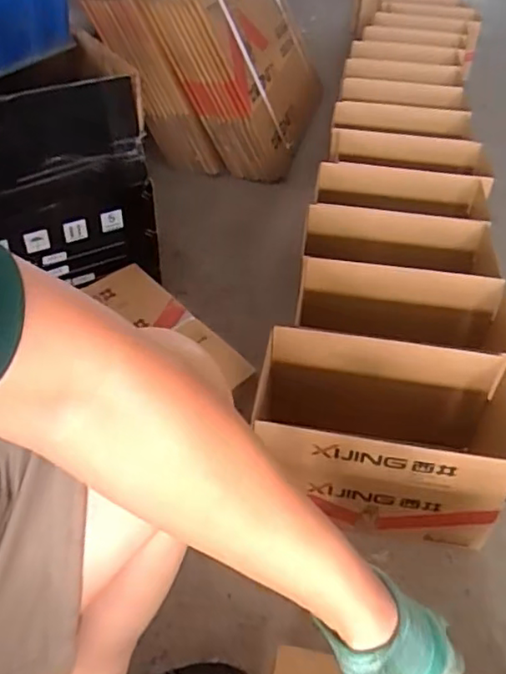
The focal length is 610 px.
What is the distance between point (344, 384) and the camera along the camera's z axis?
3.067 ft

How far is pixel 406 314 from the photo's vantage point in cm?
105.9

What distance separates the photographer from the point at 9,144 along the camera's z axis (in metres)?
0.913

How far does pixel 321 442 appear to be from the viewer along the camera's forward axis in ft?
2.504

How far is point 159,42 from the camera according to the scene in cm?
141.7

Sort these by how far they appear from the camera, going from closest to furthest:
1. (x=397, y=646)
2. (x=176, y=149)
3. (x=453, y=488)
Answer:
(x=397, y=646) < (x=453, y=488) < (x=176, y=149)

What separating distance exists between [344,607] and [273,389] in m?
0.572

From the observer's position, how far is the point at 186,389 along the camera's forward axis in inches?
13.93

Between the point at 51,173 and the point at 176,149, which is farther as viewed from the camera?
the point at 176,149

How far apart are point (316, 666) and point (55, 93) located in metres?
0.805

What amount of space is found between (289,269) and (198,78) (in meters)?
0.553

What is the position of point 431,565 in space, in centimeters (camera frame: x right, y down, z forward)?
(24.5, 31.2, 84.2)

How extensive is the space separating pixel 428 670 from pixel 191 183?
1312 millimetres

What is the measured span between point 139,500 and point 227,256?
108.0 cm

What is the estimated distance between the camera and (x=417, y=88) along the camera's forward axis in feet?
5.244

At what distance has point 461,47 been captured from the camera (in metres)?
1.904

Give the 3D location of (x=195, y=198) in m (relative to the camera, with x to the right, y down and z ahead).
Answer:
(-0.142, -0.348, 1.503)

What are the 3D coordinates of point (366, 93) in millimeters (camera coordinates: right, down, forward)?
(319, -686, 1655)

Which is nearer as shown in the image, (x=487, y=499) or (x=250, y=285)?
(x=487, y=499)

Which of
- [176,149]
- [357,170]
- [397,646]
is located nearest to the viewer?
[397,646]

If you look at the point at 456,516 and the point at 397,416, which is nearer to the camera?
the point at 456,516

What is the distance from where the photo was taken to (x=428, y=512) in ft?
2.706

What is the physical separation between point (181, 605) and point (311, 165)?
3.826 ft
